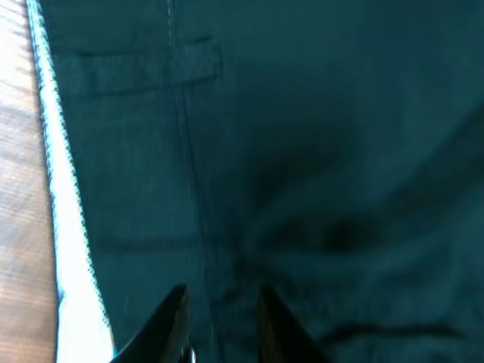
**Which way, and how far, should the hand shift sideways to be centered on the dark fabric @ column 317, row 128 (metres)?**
right 0.04

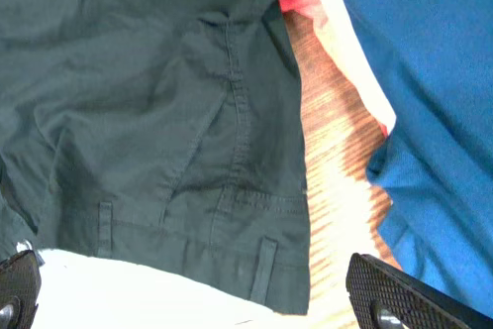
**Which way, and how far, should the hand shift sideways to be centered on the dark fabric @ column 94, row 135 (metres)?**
left 0.10

